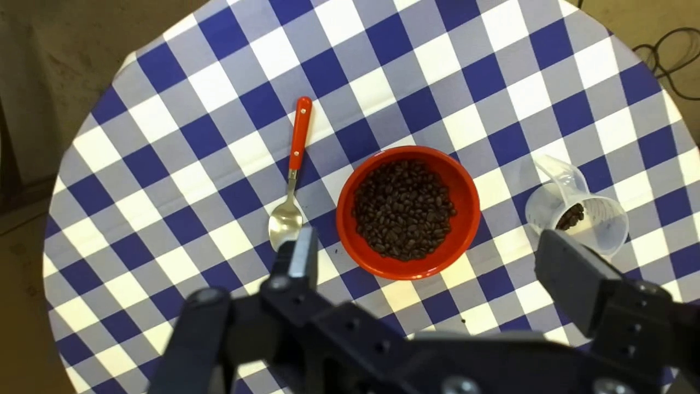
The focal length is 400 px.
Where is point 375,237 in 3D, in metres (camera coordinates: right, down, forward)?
(0.033, 0.051, 0.506)

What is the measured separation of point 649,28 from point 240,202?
1.323m

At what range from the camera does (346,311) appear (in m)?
0.098

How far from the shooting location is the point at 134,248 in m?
0.535

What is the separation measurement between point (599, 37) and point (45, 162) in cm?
149.8

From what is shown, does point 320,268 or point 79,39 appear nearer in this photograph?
point 320,268

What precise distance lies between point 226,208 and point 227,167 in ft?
0.177

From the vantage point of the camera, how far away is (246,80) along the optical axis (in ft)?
1.538

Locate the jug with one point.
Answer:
(541, 206)

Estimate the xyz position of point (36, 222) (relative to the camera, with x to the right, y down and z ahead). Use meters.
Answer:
(-0.884, 0.072, 1.133)

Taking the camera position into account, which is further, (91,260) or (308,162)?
(91,260)

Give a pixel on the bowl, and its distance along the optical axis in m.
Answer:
(464, 197), 0.482 m

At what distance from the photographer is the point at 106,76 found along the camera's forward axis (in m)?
1.208

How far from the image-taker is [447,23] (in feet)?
1.484

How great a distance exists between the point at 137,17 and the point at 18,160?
1.960 feet

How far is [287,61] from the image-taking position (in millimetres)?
463

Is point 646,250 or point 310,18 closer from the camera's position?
point 310,18

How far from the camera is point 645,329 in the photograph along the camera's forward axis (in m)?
0.092

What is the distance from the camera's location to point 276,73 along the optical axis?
0.467m
